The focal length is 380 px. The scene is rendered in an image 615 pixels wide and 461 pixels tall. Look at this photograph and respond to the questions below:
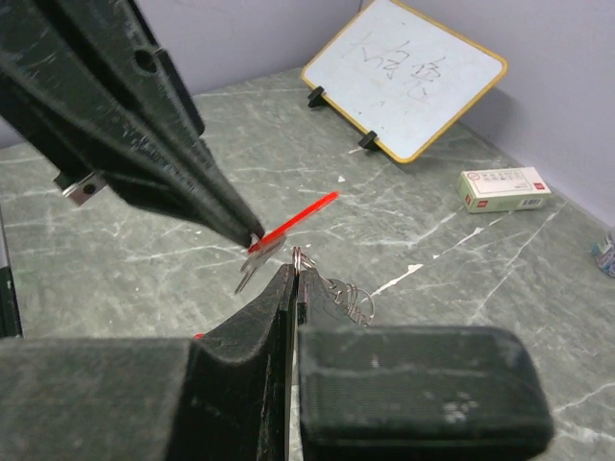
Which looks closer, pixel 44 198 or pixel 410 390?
pixel 410 390

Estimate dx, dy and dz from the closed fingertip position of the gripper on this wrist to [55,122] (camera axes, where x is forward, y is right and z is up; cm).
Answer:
(0.2, -10.2, 6.0)

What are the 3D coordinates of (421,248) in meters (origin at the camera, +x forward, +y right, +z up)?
(0.496, 0.140, -0.027)

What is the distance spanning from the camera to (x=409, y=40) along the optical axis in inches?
24.67

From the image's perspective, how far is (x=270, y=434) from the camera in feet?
0.23

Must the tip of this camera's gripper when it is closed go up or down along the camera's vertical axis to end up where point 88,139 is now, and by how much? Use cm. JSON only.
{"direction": "up", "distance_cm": 5.4}

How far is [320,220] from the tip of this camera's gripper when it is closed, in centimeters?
36.9

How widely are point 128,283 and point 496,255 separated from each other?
46.1cm

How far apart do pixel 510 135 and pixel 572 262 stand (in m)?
0.25

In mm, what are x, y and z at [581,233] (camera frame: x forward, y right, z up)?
(525, 375, -8)

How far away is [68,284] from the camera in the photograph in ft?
1.43

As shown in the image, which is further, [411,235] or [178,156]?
[411,235]

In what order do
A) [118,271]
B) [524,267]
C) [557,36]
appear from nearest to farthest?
[118,271] < [524,267] < [557,36]

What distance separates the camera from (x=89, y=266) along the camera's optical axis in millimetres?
452

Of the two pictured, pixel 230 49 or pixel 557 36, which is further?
pixel 230 49

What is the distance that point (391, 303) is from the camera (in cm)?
44.1

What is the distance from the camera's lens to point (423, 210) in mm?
539

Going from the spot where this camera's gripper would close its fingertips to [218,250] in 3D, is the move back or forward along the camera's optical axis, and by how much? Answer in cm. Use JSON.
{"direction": "forward", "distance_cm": 32.8}

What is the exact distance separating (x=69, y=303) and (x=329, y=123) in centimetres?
46.9

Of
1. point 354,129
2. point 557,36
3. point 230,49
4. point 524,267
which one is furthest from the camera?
point 230,49

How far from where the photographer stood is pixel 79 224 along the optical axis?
493 millimetres

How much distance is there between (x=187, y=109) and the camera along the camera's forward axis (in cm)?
19.5

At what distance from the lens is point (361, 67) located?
2.141 feet

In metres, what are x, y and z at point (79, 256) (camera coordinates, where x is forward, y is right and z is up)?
(0.460, -0.289, -0.036)

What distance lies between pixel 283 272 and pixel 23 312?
0.42 meters

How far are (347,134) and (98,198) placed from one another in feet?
1.29

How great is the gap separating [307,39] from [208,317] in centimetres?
62.4
